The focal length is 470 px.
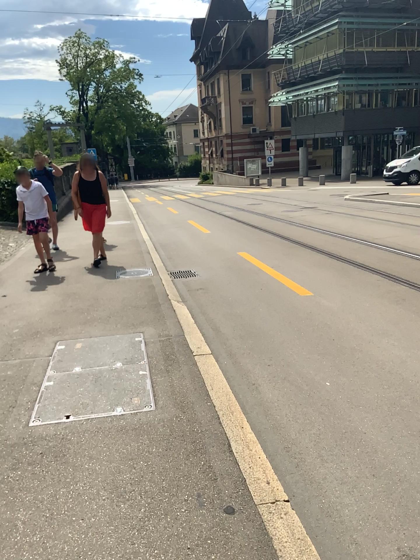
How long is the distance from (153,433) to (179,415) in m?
0.23

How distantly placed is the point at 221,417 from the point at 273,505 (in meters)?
0.75

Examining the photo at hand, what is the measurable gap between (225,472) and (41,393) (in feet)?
4.76

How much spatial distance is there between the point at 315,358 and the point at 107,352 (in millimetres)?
1637

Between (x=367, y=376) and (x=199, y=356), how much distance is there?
48.2 inches

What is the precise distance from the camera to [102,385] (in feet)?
10.4

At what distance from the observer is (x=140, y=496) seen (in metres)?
2.08

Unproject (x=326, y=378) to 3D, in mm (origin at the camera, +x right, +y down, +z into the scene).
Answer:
(822, 736, 3307)

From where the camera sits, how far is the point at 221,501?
6.68ft

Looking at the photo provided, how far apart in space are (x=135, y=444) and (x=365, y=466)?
117 cm

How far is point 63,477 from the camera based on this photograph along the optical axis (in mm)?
2230

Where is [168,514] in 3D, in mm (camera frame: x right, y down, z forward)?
(-170, 1005, 1966)

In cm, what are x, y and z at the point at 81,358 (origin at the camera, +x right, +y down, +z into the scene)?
(-98, 65, 361)

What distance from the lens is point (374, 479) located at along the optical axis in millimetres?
2236

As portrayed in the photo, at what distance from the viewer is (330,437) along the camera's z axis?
2.59 m

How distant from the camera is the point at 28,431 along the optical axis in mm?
2645

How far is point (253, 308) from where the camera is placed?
4910mm

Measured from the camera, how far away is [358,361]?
3574mm
